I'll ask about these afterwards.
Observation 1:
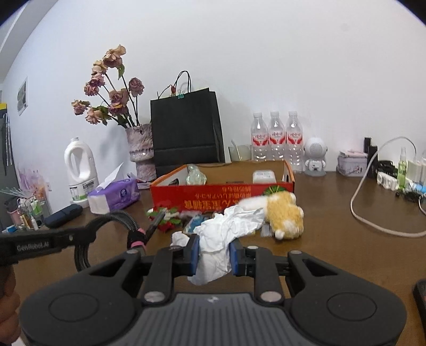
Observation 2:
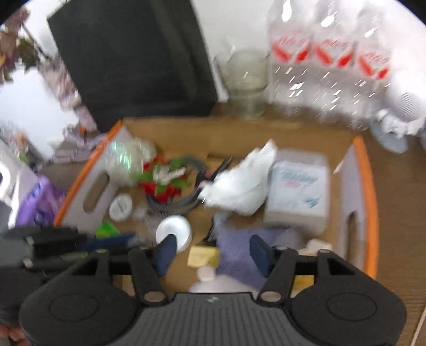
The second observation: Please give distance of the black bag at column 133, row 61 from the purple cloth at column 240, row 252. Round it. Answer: 29 cm
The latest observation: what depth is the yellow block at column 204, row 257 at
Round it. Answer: 18 cm
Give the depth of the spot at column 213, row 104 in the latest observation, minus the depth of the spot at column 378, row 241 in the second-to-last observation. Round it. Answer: 11 cm
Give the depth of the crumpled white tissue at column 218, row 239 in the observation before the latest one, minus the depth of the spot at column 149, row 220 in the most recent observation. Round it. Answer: -12 cm
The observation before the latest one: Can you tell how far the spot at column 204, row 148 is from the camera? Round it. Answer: 66 cm
